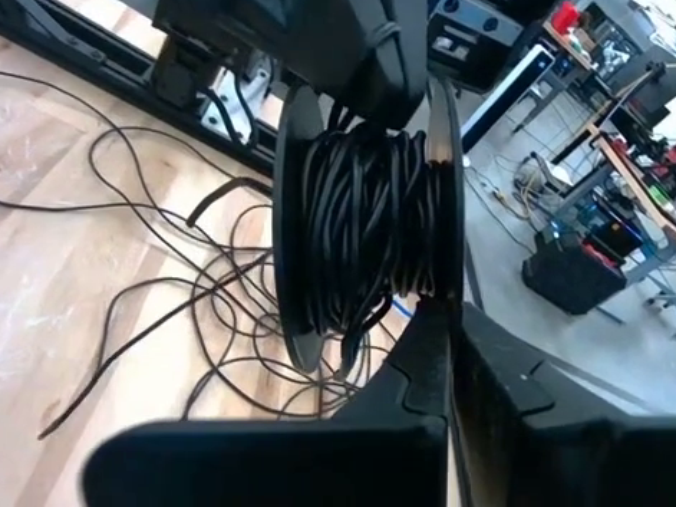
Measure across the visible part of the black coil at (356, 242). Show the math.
Real size ≈ 3.2 cm
Edges: (301, 241), (435, 245)
Apparent size = √((435 − 301)² + (245 − 241)²) = 134 px
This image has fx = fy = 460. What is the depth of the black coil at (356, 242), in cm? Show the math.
Distance from the camera = focal length × real size / apparent size = 460 × 3.2 / 134 = 11.0 cm
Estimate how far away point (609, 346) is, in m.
2.895
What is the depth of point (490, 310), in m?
2.279
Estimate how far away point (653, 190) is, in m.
3.041
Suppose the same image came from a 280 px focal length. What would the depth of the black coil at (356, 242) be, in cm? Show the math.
Distance from the camera = focal length × real size / apparent size = 280 × 3.2 / 134 = 6.7 cm
